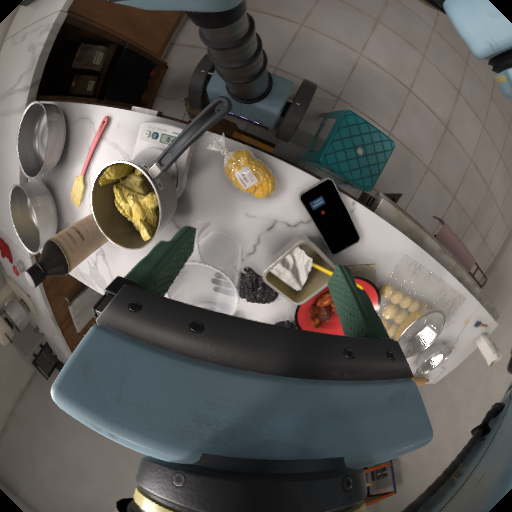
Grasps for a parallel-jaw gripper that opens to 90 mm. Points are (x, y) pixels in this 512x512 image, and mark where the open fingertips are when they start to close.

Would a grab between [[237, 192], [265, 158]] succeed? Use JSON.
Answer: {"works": true}

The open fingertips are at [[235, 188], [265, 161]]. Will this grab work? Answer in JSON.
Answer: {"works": true}

